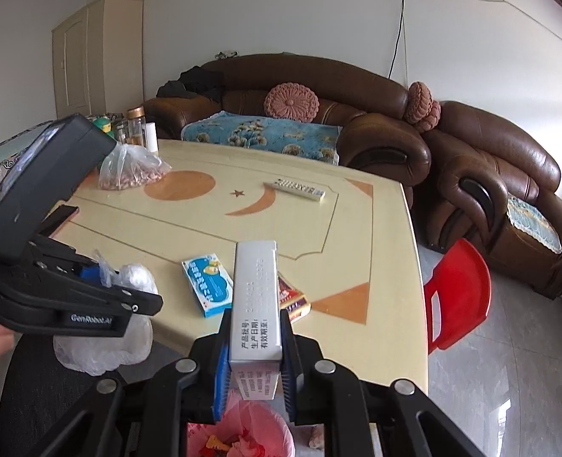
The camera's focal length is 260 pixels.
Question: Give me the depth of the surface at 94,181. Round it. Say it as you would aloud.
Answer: seventy centimetres

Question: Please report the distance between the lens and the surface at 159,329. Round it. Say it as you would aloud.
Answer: thirty-four centimetres

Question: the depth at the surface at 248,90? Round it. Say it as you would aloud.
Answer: one hundred eighty-two centimetres

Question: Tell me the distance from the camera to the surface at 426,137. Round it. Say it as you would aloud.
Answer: one hundred fifty-four centimetres

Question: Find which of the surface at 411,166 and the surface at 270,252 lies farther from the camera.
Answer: the surface at 411,166

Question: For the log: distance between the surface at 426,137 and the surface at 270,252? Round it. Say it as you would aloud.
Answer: one hundred eighty-seven centimetres

